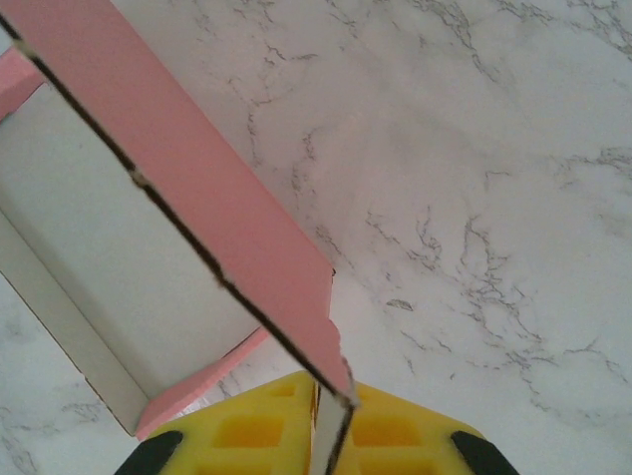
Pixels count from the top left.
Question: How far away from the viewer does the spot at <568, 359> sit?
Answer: 0.212 m.

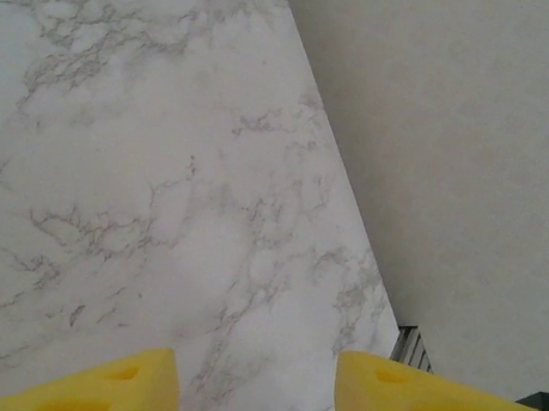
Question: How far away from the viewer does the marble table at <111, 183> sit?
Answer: 0.304 m.

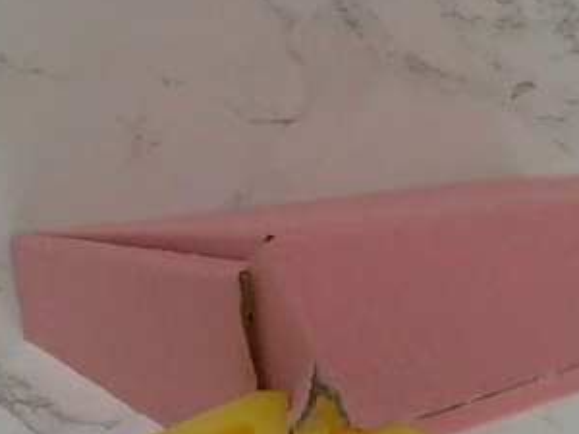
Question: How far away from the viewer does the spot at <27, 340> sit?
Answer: 0.202 m.

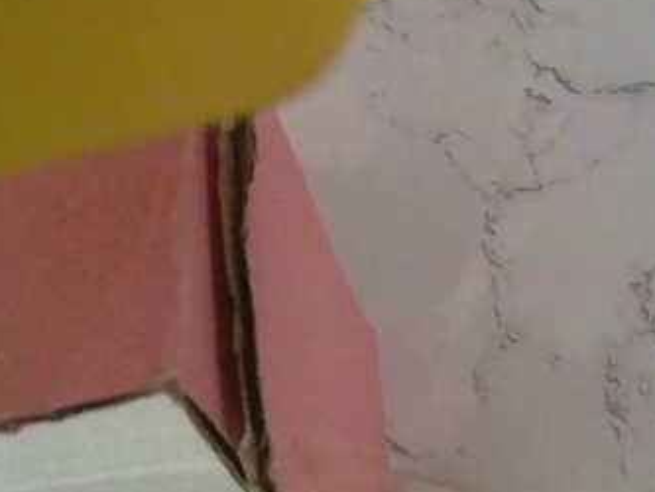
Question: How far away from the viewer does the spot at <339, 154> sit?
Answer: 0.188 m.

